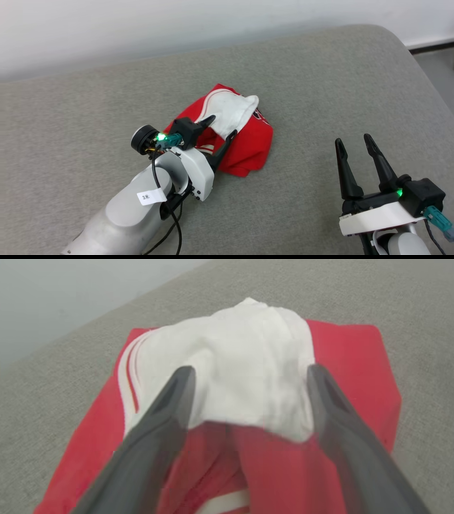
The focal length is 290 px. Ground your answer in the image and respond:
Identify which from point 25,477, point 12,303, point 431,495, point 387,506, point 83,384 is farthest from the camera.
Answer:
point 12,303

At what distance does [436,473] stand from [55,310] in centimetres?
49.5

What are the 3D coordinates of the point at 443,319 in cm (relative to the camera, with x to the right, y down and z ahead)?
(23.9, -7.3, 28.3)

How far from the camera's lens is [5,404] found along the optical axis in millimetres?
260

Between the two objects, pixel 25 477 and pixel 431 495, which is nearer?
pixel 431 495

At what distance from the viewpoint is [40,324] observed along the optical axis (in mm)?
430

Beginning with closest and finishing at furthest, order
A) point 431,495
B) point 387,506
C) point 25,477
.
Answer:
point 387,506, point 431,495, point 25,477

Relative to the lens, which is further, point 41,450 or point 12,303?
point 12,303

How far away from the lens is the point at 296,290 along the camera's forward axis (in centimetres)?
33.2

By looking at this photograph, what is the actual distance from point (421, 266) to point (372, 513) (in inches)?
17.45

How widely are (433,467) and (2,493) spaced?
11.17 inches

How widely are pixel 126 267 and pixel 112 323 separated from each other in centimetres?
18.7

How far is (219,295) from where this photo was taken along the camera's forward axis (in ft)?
1.121

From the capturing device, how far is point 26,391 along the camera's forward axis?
268 millimetres

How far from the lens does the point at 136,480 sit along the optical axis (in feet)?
0.230

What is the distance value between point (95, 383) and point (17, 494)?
9.6cm

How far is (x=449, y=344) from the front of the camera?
0.256 metres

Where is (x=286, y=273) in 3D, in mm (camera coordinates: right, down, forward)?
(79, -151, 365)

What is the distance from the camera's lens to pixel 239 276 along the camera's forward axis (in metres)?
0.375

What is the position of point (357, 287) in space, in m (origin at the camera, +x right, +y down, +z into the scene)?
(0.161, -0.123, 0.330)

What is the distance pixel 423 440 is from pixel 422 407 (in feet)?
0.102

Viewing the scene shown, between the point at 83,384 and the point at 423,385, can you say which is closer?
the point at 423,385

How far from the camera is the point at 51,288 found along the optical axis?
41.4 centimetres
